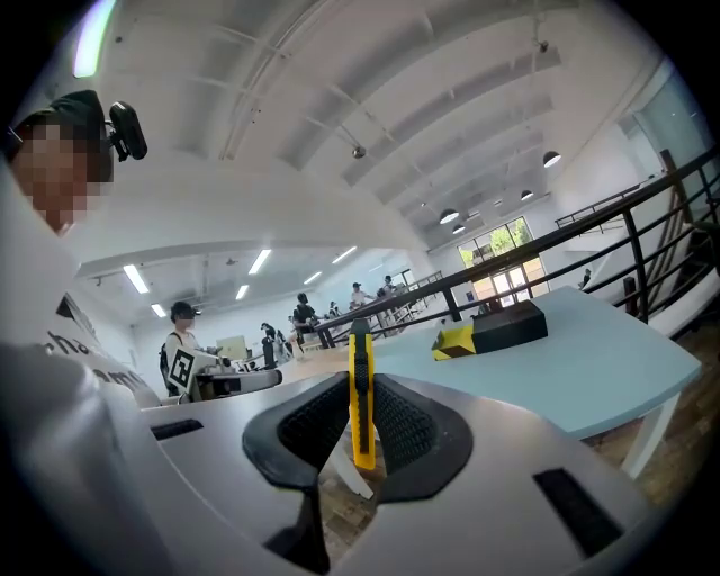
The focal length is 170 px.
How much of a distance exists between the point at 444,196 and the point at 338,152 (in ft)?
10.677

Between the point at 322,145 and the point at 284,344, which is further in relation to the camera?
the point at 284,344

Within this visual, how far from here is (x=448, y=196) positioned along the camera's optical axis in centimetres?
412.5

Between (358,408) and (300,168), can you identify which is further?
(300,168)

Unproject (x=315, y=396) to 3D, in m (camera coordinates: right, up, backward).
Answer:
(-0.021, -0.051, -0.074)

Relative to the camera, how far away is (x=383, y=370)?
0.718 meters

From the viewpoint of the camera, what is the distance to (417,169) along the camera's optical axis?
318.1 centimetres

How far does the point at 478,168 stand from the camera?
3.107 m

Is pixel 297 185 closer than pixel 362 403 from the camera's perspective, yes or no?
No

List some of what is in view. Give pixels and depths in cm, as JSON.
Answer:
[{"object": "box", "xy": [510, 327], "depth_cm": 40.2}, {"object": "knife", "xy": [361, 387], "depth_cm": 9.6}]

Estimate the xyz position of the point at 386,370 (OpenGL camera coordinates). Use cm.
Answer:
(12.2, -34.3, -69.9)

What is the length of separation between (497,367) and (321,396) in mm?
517

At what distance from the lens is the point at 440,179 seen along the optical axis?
3.544 m

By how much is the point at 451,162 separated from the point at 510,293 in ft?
12.586

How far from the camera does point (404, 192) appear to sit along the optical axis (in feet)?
12.675

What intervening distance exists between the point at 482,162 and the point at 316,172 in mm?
3797

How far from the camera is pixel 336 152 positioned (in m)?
2.434

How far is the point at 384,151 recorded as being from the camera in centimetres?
259.1
